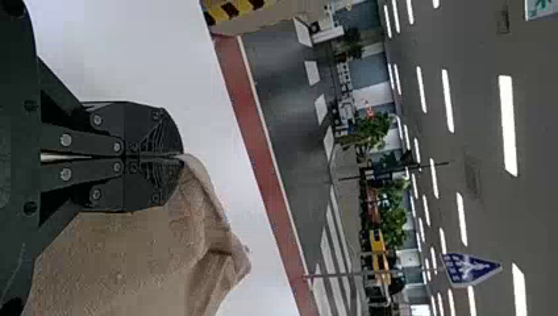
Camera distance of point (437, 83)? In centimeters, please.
Looks like 636.5 cm.
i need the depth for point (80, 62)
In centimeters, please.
27.4 cm, roughly.
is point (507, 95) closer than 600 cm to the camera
Yes
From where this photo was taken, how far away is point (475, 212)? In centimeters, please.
About 539.7 cm.
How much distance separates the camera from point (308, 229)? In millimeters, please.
The camera is 4127 mm from point (308, 229).
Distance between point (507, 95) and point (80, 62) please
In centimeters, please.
Straight line: 426.9 cm.
